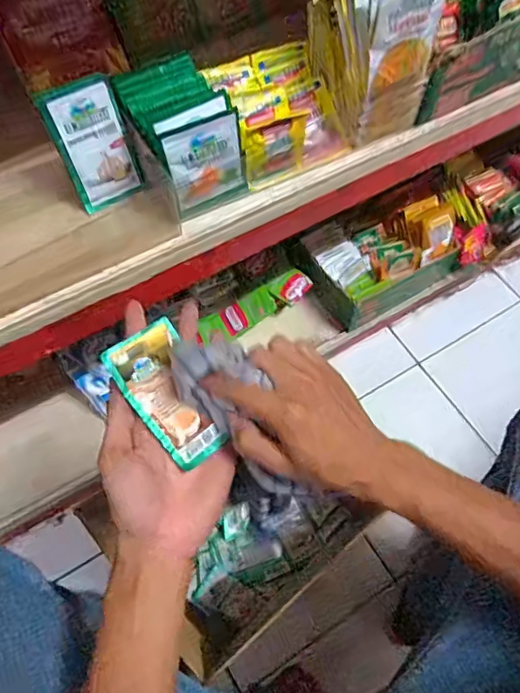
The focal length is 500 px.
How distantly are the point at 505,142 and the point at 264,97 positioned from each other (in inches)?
30.51

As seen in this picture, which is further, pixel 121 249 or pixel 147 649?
pixel 121 249

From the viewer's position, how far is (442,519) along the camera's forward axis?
14.12 inches

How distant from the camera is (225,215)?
1.717 feet

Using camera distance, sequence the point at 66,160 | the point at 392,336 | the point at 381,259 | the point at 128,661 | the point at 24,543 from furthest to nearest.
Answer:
the point at 392,336, the point at 381,259, the point at 24,543, the point at 66,160, the point at 128,661

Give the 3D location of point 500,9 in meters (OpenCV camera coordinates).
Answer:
(0.254, -0.353, 0.552)

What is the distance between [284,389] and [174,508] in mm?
118

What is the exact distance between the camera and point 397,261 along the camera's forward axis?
2.996 feet

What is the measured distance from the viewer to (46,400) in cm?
86.4

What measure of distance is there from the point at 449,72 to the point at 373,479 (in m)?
0.447

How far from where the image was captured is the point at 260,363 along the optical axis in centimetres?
37.3

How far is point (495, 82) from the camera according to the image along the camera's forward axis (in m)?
0.603

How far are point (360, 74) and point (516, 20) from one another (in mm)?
207

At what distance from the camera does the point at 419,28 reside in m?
0.486

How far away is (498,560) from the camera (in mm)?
347

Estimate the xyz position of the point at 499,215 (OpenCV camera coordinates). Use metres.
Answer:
(0.485, -0.262, 1.021)

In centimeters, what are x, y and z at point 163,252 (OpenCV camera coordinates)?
(-9.4, -9.1, 50.6)

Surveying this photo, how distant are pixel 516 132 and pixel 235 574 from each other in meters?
1.021

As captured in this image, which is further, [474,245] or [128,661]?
[474,245]

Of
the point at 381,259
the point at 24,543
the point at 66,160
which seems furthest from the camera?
the point at 381,259

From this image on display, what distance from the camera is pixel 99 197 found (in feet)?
1.712

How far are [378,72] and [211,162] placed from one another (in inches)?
7.27

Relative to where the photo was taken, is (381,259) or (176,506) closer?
(176,506)
